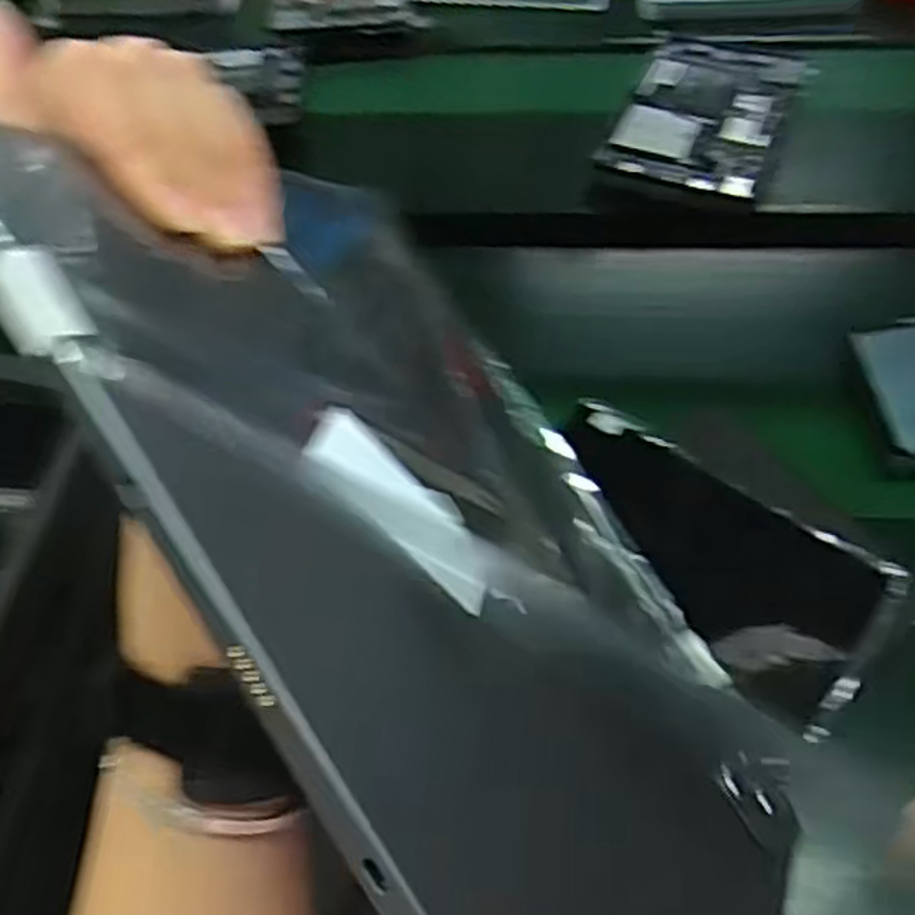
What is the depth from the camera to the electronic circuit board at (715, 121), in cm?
99.9
